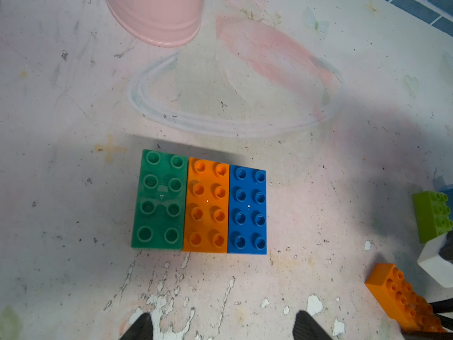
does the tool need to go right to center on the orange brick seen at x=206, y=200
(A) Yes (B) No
(B) No
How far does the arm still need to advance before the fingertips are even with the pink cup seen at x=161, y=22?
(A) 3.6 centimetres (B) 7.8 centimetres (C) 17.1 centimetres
(C) 17.1 centimetres
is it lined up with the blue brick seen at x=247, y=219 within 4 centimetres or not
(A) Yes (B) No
(A) Yes
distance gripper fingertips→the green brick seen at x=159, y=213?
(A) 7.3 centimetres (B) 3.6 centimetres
(A) 7.3 centimetres
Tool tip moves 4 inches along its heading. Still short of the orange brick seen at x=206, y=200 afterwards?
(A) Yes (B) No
(B) No
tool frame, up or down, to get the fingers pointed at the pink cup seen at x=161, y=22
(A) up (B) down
(A) up
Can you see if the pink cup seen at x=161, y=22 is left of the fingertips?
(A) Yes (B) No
(A) Yes
